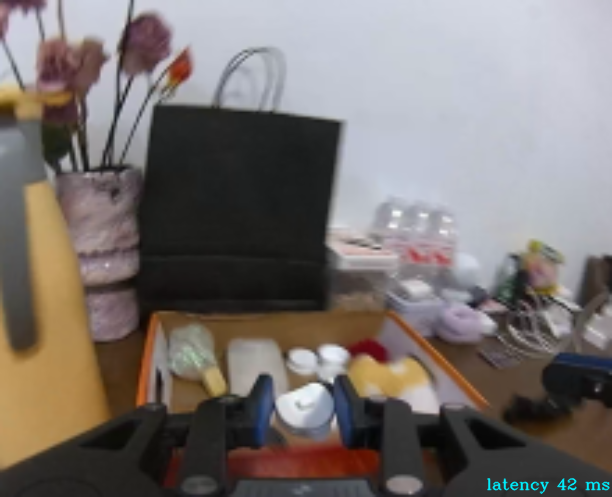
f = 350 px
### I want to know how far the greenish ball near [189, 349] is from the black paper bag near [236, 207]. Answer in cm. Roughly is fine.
19 centimeters.

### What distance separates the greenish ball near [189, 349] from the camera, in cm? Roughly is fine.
36 centimeters.

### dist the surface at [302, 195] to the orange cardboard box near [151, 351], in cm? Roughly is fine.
27 centimeters.

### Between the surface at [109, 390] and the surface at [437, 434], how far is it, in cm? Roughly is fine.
38 centimeters.

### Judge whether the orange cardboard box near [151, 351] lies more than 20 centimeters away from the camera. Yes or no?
Yes.

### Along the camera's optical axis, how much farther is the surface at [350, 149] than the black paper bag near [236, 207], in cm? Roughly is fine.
14 centimeters.

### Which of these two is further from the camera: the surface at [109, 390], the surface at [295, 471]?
The surface at [109, 390].

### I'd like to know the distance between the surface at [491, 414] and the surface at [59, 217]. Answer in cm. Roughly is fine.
51 centimeters.

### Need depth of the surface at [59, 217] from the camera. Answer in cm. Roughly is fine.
20 centimeters.

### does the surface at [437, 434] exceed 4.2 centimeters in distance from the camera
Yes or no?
Yes.

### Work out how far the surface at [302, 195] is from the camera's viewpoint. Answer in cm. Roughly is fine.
46 centimeters.

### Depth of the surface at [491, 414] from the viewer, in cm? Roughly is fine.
37 centimeters.

